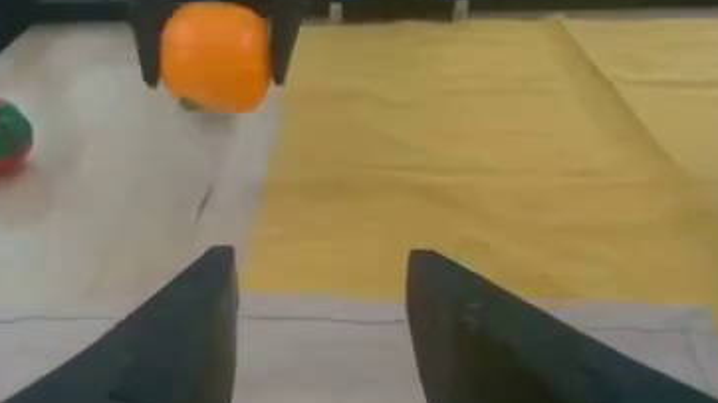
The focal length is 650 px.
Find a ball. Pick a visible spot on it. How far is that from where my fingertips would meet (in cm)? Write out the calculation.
Where the fingertips would meet: pixel (327, 290), depth: about 10.9 cm
Ball: pixel (217, 68), depth: about 27.9 cm
Ahead = object depth - fingertip depth = 27.9 - 10.9 = 17.0 cm
Right of the fingertips: about -3.1 cm
Down from the fingertips: about -6.7 cm
Distance = sqrt(ahead^2 + right^2 + down^2) = sqrt(17.0^2 + (-3.1)^2 + (-6.7)^2) = 18.5 cm
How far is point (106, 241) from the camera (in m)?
0.33
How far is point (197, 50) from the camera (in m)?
0.28
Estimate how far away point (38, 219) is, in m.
0.35
